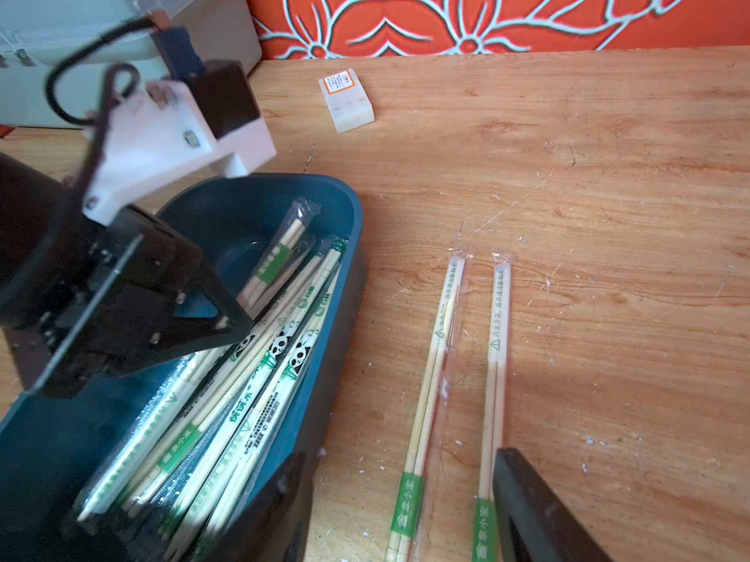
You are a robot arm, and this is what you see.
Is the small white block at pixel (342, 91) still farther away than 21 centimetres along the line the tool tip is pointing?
Yes
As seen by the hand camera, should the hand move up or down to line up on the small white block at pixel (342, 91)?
Up
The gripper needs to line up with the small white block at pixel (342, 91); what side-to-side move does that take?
7.8 centimetres to the left
